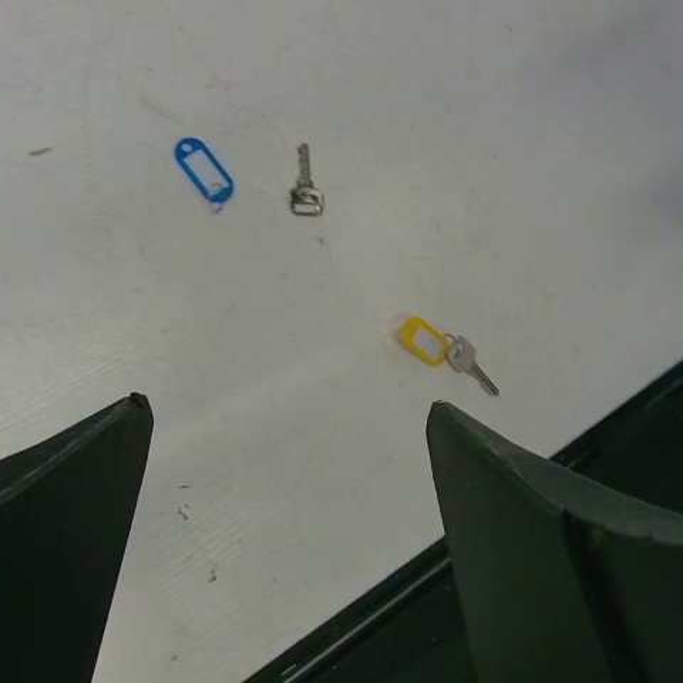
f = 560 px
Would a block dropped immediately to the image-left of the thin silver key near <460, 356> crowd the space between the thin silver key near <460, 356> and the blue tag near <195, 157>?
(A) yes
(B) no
(A) yes
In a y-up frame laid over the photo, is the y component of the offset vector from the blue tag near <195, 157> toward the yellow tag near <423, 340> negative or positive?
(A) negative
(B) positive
(A) negative
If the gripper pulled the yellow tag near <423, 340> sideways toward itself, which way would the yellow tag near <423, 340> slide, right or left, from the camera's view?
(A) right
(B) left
(B) left
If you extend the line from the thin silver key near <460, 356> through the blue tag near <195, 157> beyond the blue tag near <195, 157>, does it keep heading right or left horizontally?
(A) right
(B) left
(B) left
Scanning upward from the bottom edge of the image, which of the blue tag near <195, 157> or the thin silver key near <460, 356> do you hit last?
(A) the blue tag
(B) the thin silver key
(A) the blue tag
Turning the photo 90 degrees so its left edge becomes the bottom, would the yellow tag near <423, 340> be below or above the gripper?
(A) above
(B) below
(A) above
